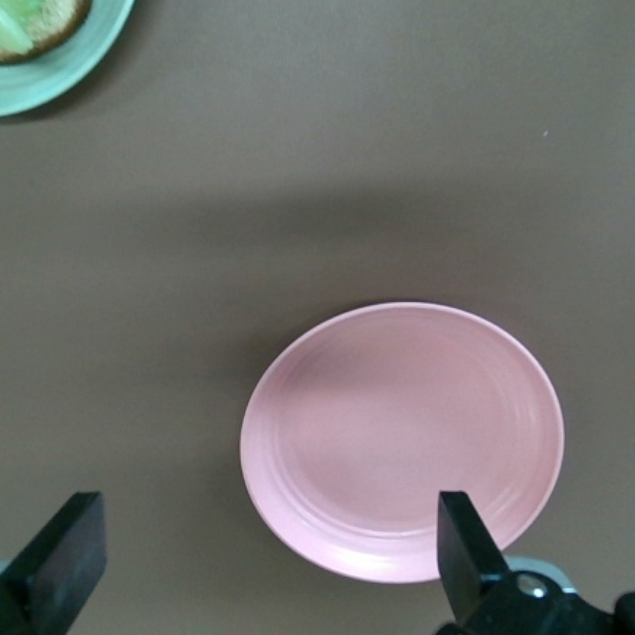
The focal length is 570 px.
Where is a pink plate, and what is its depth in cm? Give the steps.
Location: (393, 405)
Edge pixels: (256, 504), (546, 377)
Apparent span = sqrt((546 - 256)^2 + (504 - 377)^2) = 317 px
Physical span ≈ 19.8 cm
Depth = focal length * physical span / apparent span = 570 * 19.8 / 317 = 35.6 cm
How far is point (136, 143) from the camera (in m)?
0.318
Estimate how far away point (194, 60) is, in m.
0.304
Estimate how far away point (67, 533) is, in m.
0.128
